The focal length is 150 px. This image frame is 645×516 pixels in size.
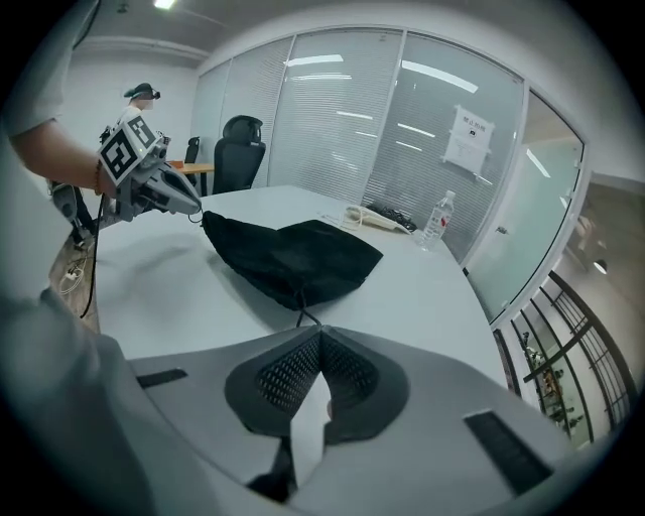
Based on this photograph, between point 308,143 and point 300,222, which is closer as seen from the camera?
point 300,222

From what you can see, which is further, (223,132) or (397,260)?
(223,132)

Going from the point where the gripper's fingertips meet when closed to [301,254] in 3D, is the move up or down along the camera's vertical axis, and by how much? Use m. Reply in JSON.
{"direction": "up", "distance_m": 0.053}

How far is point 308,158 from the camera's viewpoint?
129.6cm

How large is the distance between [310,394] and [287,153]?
172.8 centimetres

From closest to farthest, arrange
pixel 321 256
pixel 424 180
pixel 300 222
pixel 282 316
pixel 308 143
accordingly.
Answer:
pixel 282 316 < pixel 321 256 < pixel 300 222 < pixel 424 180 < pixel 308 143

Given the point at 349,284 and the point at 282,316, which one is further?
the point at 349,284

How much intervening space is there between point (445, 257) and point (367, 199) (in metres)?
0.899

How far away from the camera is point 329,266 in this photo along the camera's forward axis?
29.2cm

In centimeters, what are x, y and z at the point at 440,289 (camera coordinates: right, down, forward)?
(28.7, 8.6, 31.2)

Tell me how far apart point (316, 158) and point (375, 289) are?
1.386m

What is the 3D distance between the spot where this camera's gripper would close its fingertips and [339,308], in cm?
11.7

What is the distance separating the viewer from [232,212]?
42.0 cm

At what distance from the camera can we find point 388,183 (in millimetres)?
1119

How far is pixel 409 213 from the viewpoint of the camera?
1141 millimetres

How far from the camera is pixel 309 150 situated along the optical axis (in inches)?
49.45

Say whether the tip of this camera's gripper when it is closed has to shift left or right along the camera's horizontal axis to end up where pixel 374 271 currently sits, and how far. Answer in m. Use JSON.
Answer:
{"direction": "right", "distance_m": 0.119}

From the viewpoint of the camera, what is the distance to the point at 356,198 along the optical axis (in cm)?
128.3

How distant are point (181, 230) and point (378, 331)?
0.458 meters

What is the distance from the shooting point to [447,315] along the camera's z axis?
239 millimetres

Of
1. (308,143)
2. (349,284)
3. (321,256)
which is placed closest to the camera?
(349,284)

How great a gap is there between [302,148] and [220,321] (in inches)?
61.55

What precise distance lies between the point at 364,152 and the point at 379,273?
3.880ft

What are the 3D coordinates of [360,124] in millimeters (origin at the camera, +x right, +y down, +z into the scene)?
(302, -1053, 992)

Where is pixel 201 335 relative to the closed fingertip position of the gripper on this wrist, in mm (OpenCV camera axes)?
(-132, 39, 27)

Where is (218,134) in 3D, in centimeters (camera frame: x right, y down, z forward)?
(-150.2, -172.1, 158.0)

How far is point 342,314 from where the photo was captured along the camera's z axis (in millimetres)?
208
